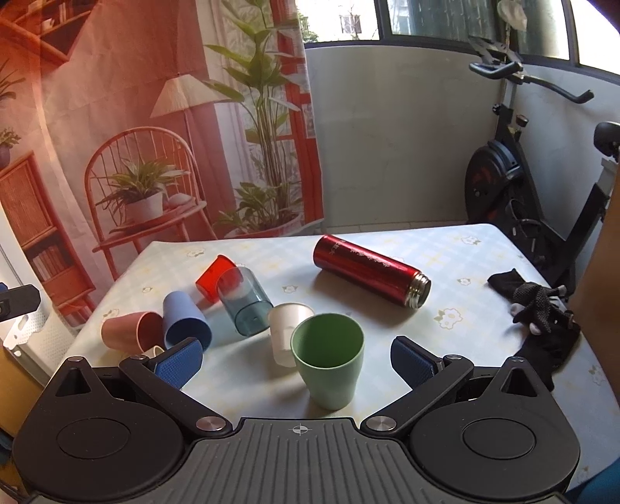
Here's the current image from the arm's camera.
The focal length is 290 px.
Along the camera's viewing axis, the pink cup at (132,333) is 36 cm out.
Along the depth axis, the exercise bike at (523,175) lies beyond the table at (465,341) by 44 cm.
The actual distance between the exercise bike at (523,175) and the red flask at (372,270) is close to 89 cm.
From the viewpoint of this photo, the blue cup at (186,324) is 39 cm away.
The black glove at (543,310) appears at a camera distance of 31 cm.
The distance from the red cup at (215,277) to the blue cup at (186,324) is 10 cm.
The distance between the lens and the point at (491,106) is 107 cm.
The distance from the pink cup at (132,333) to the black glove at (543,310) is 60 cm.
